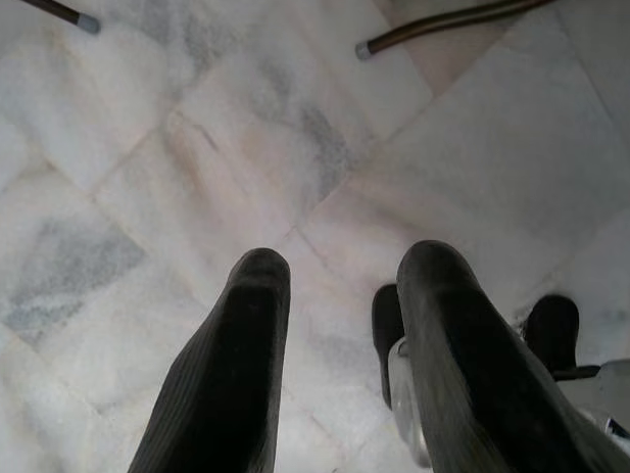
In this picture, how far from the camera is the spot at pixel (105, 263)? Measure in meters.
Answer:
Around 0.667 m.
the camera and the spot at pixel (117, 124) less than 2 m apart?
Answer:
Yes.
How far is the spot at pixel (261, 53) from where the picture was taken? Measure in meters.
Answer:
Around 0.658 m.
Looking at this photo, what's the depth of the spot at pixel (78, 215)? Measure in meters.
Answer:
Around 0.671 m.
